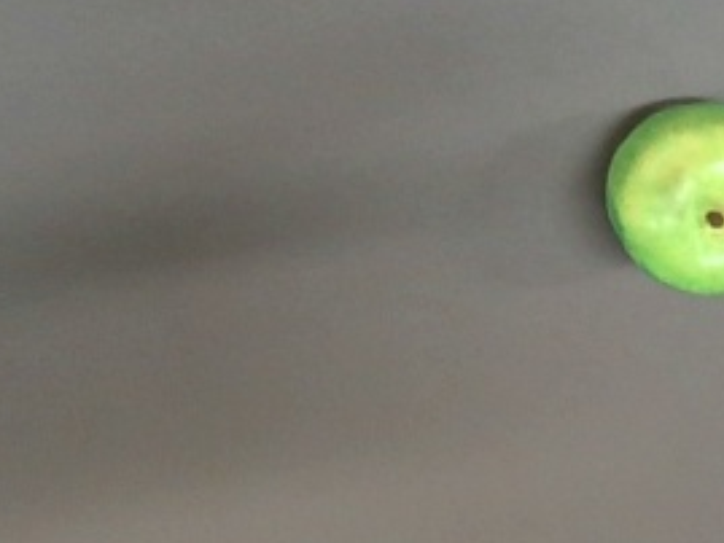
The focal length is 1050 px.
| the surface at x=281, y=259 camera distance | 0.50 metres |
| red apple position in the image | not visible |
| the surface at x=74, y=533 camera depth | 0.58 metres |
| apple visible | yes |
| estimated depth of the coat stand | not in this picture |
